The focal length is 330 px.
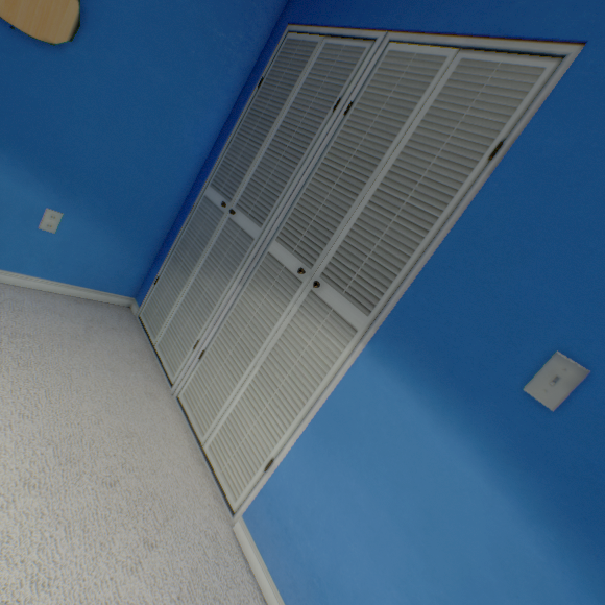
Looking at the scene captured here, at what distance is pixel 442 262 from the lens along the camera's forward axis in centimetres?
109

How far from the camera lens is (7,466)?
1.16 m

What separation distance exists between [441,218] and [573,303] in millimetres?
459

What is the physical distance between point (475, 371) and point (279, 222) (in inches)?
43.4

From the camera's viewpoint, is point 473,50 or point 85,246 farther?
point 85,246

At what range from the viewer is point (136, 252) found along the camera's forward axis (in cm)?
230

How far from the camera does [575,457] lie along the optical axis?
787 millimetres

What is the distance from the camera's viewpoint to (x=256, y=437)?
4.78 feet

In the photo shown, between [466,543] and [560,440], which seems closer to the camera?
[560,440]

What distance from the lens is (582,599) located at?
730 millimetres

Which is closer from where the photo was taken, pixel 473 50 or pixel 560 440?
pixel 560 440

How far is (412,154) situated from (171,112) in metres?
1.48

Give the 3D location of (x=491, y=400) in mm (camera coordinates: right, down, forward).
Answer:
(529, 273, 920)

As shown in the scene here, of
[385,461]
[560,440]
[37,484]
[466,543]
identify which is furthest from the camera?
[37,484]

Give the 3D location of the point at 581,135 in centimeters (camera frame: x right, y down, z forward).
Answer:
(77, -46, 92)

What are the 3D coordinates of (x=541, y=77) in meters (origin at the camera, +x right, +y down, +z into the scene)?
(0.74, -0.69, 1.02)

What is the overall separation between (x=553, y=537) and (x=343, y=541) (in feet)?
2.00

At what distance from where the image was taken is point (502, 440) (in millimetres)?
885

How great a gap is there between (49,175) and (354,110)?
162 centimetres

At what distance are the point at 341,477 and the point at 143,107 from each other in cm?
210

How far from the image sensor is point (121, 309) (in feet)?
7.87

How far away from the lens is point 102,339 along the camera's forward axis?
6.59ft

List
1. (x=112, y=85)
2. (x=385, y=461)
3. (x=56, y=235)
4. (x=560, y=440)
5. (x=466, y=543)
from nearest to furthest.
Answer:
(x=560, y=440) < (x=466, y=543) < (x=385, y=461) < (x=112, y=85) < (x=56, y=235)
